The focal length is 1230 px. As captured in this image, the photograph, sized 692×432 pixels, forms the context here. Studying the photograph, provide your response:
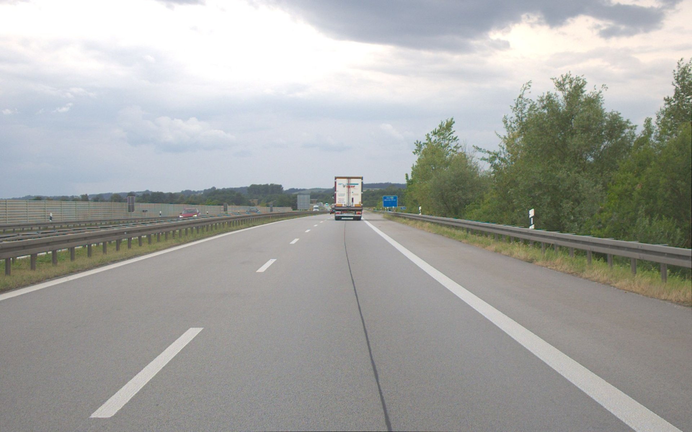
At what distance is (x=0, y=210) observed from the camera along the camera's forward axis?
7382 centimetres

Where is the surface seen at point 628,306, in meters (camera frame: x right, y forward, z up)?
(4.11, 17.84, -1.36)

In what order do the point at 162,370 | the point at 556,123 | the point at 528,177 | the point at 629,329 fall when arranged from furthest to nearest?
1. the point at 528,177
2. the point at 556,123
3. the point at 629,329
4. the point at 162,370

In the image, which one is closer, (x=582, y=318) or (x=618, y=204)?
(x=582, y=318)

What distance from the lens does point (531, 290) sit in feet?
68.6

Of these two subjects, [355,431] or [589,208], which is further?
[589,208]

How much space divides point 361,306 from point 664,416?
9.20 m

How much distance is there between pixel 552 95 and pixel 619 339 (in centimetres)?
3398

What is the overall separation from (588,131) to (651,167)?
6706 mm

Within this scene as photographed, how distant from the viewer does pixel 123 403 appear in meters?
9.16

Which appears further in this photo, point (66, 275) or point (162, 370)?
point (66, 275)

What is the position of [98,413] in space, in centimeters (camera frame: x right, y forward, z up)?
(-174, 875, -142)

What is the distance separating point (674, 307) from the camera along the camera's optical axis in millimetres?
17636

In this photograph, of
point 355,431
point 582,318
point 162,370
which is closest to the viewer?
point 355,431

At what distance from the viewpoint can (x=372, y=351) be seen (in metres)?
12.4

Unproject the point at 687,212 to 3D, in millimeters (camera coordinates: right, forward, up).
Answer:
(10254, 36858, -42)

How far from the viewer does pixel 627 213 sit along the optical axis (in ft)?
141

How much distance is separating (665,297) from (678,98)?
30849 mm

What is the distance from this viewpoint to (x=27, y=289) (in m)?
20.3

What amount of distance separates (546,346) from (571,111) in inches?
1376

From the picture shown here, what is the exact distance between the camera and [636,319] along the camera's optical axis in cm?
1586

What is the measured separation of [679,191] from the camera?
35976 mm

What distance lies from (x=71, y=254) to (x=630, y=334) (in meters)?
19.5
